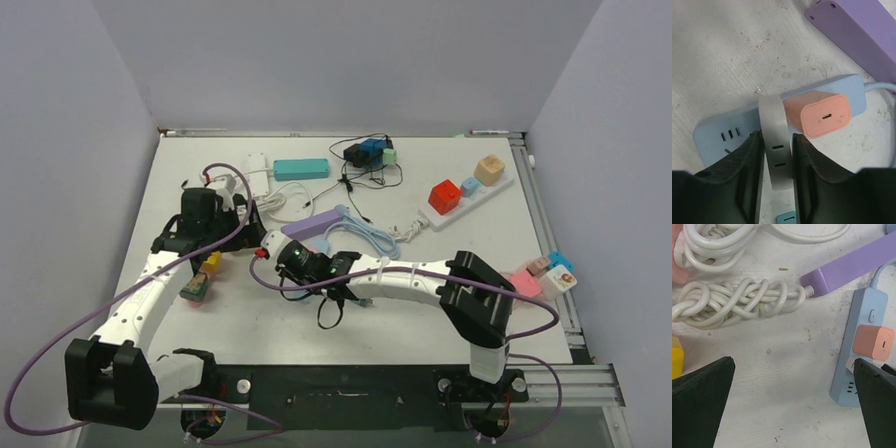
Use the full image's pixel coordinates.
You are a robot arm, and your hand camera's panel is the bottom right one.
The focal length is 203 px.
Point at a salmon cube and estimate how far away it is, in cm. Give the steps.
Position in the image: (873, 342)
Edges: (854, 336), (891, 346)
Span in the image = sqrt((891 - 854)**2 + (346 - 336)**2) = 38 px
Physical span ~ 5.0 cm
Depth = focal length * physical span / span in the image = 203 * 5.0 / 38 = 26.7 cm
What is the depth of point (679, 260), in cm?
16.8
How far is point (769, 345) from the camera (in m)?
0.27
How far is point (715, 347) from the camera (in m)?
0.25
